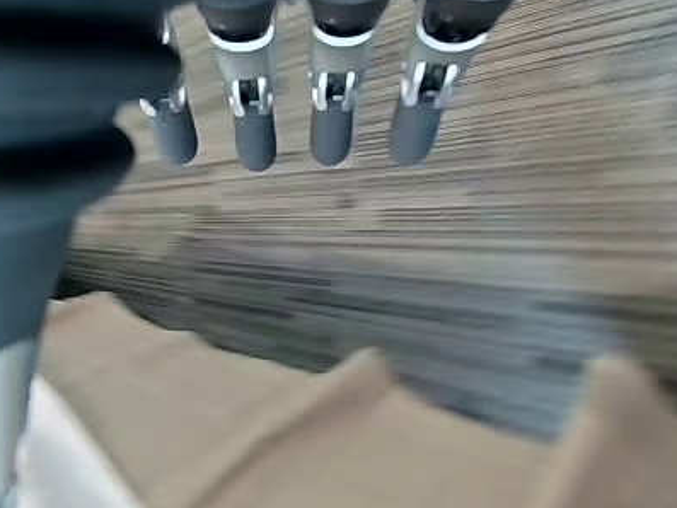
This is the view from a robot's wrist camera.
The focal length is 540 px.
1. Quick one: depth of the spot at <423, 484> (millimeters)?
That's 379 mm.
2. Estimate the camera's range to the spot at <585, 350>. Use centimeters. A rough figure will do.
About 62 cm.
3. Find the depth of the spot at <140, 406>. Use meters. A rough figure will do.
About 0.49 m.
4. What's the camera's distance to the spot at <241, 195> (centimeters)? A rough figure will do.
The camera is 89 cm from the spot at <241, 195>.
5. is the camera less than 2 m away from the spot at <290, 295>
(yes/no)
Yes
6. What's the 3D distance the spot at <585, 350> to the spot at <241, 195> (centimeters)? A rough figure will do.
About 54 cm, straight-line.
